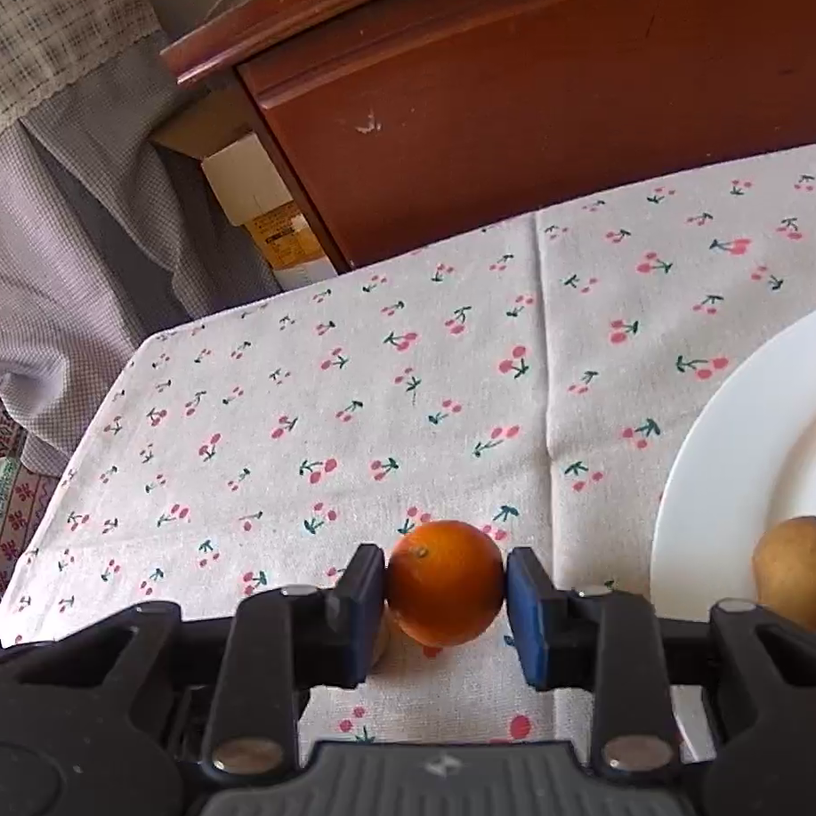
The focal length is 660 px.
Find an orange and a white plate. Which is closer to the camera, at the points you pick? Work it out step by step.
Orange: pixel (442, 571), depth ≈ 13.3 cm
White plate: pixel (779, 443), depth ≈ 17.7 cm
Depths: 13.3 < 17.7
Answer: orange
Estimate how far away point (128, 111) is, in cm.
51.2
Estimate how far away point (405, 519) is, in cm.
23.0
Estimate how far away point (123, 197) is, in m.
0.498
